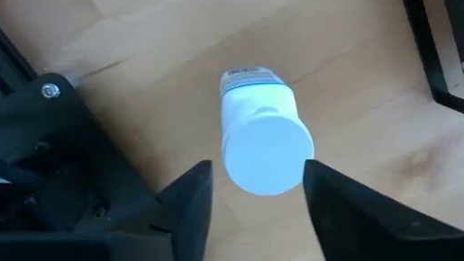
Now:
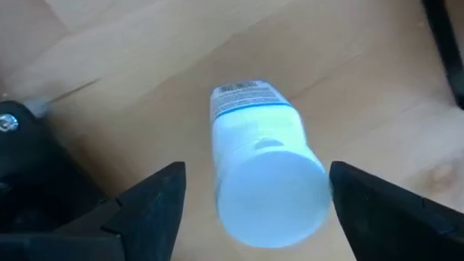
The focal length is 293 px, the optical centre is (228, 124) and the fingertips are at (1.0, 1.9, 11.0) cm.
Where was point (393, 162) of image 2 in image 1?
[376, 146]
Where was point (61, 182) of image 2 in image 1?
[91, 144]
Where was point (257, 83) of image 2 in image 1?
[260, 68]
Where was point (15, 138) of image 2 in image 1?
[56, 104]
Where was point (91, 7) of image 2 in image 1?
out of view
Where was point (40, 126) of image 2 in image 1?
[76, 96]
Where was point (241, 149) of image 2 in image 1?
[242, 117]
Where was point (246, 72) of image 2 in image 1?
[250, 61]
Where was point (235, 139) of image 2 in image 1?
[240, 109]
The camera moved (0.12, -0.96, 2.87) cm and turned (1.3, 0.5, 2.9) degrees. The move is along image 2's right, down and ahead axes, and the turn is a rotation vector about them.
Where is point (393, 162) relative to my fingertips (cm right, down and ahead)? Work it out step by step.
In image 1: (376, 146)
Lens distortion: small
Without the rotation = (376, 146) rotated by (-1.3, -0.5, -2.9) degrees = (374, 145)
Shift in x = 374 - 393 = -19 px
Pixels from centre = 374 - 228 = 146 px
Depth = (focal length · move right - pixels from centre · move ahead) / shift = (293 · 0.12 - 146 · 2.87) / (-19) = (35.16 - 419.02) / (-19) = -383.86 / (-19) = 20.2 cm
Right of the camera = (x - centre x) · depth / focal length = (393 - 228) · 20.2 / 293 = 11.4 cm
Down from the camera = (y - centre y) · depth / focal length = (162 - 124) · 20.2 / 293 = 2.6 cm
Offset = (right, down, depth) - fingertips = (11.4, 2.6, 20.2) - (1.0, 1.9, 11.0) = (10.4, 0.7, 9.2) cm
Is that point where the fingertips would close? no
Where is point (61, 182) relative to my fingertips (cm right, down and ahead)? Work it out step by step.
In image 1: (91, 144)
Lens distortion: small
Without the rotation = (91, 144) rotated by (-1.3, -0.5, -2.9) degrees = (89, 158)
Shift in x = 89 - 61 = 28 px
Pixels from centre = 89 - 228 = -139 px
Depth = (focal length · move right - pixels from centre · move ahead) / shift = (293 · 0.12 - (-139) · 2.87) / 28 = (35.16 - (-398.93)) / 28 = 434.09 / 28 = 15.5 cm
Right of the camera = (x - centre x) · depth / focal length = (61 - 228) · 15.5 / 293 = -8.8 cm
Down from the camera = (y - centre y) · depth / focal length = (182 - 124) · 15.5 / 293 = 3.1 cm
Offset = (right, down, depth) - fingertips = (-8.8, 3.1, 15.5) - (1.0, 1.9, 11.0) = (-9.8, 1.2, 4.5) cm
Is that point where the fingertips would close? no
